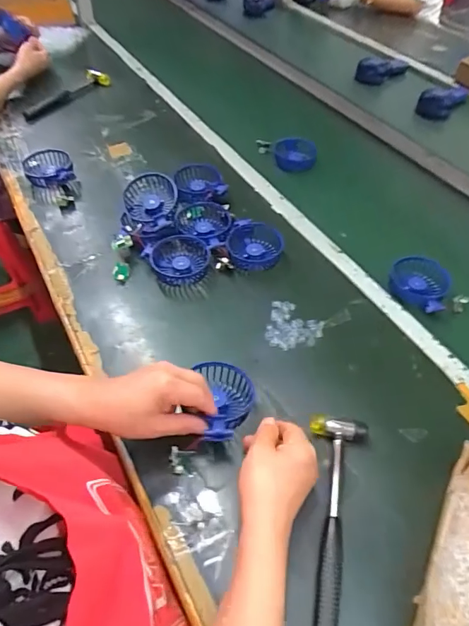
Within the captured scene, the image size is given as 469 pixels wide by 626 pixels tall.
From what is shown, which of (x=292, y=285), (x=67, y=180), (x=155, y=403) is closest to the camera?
(x=155, y=403)

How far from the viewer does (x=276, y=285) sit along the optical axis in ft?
2.154

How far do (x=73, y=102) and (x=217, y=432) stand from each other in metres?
0.787

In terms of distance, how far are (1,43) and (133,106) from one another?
0.939ft

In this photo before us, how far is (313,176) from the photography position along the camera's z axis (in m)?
0.901

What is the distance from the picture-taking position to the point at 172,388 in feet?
1.430

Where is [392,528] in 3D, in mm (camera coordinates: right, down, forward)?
(164, 223, 454)

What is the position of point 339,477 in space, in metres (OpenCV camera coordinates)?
(0.117, 0.184, 0.489)

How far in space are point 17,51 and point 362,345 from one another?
907 mm

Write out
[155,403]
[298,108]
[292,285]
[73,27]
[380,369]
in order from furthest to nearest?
[298,108], [73,27], [292,285], [380,369], [155,403]

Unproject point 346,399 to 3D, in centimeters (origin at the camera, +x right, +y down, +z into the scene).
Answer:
(13.8, 10.7, 54.2)

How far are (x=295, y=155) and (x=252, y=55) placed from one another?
1.554 ft

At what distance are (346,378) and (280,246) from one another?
23.0cm

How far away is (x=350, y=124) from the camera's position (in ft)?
3.254

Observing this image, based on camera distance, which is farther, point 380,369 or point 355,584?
point 380,369

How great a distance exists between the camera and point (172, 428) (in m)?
0.448

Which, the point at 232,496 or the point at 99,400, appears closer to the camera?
the point at 99,400

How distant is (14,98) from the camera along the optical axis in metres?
0.879

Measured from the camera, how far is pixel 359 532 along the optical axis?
1.502 feet

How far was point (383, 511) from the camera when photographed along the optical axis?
0.466 meters

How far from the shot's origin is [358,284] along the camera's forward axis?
66.3 centimetres

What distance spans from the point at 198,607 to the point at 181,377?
0.212 m

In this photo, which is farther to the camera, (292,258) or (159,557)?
(292,258)
